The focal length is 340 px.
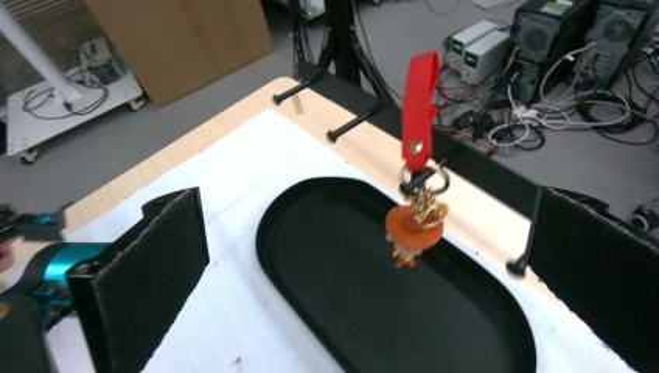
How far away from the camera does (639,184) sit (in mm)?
1067

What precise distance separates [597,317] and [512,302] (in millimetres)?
256

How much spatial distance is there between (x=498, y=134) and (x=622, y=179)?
403 mm

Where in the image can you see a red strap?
(420, 101)

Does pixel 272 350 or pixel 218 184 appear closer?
pixel 272 350

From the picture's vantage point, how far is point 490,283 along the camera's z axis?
12.22 inches

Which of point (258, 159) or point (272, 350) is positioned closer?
point (272, 350)

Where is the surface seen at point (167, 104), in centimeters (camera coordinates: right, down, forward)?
(-85.8, -43.0, 178.4)

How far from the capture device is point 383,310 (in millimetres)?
328

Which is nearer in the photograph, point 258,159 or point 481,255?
point 481,255

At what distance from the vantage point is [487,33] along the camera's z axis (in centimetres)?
147.6

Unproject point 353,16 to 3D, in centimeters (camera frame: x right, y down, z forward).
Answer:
(9.1, -62.8, 124.6)

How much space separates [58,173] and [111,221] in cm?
147.8

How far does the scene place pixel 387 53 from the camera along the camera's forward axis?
1.798 metres

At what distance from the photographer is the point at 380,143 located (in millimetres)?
470

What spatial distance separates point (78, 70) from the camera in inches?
77.46

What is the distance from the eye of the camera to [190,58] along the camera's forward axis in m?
1.716

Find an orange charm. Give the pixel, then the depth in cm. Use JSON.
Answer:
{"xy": [415, 229], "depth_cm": 23.9}

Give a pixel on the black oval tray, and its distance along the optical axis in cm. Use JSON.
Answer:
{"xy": [311, 311], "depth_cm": 33.9}

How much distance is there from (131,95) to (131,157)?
0.397 m
